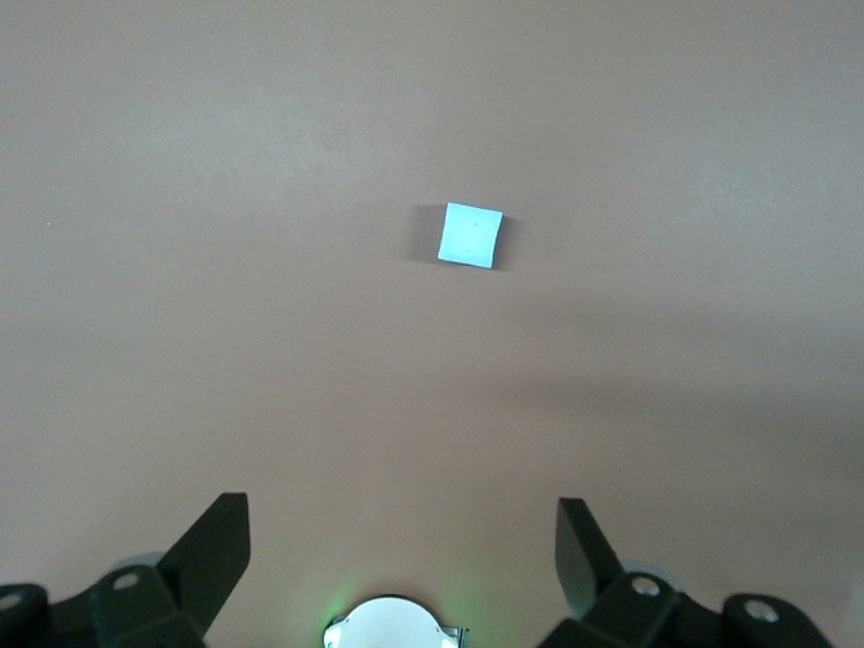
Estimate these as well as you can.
- I'm aiming for the light blue block at 473,228: left or right from here?
- right
- Suppose you drive the end effector forward by 30 inches. Would you still come up short of the light blue block at 473,228? Write 1 for yes and 0 for no.
- 0
